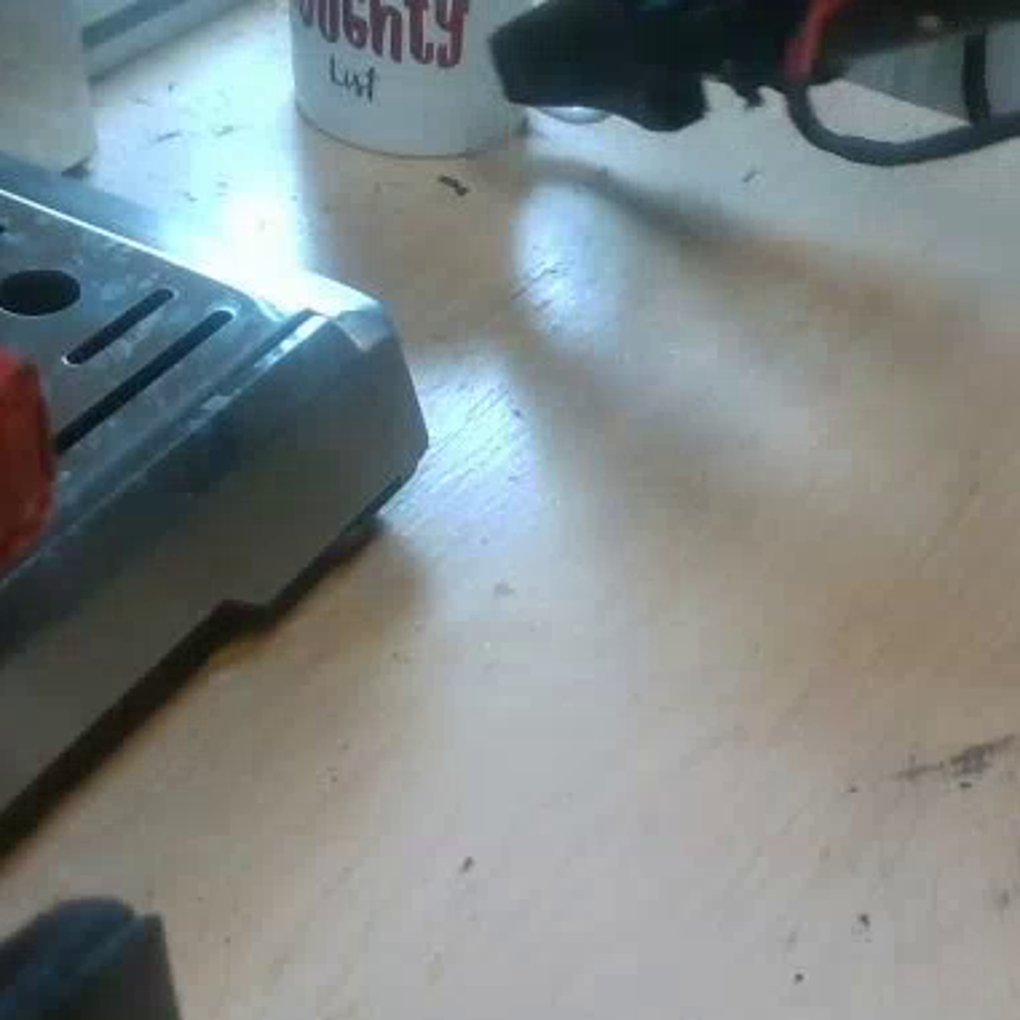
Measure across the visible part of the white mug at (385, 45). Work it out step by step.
Physical size ≈ 6.4 cm
Opposite edges: (293, 45), (485, 45)
Size in pixels = 485 − 293 = 192 px
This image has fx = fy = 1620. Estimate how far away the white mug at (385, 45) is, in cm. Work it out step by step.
Depth = focal length × physical size ÷ size in pixels = 1620 × 6.4 ÷ 192 = 54.0 cm
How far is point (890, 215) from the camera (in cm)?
56.0
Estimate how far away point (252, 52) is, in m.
0.582
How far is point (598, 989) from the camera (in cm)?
31.9
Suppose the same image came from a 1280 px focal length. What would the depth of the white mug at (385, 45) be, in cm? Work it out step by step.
Depth = focal length × physical size ÷ size in pixels = 1280 × 6.4 ÷ 192 = 42.7 cm
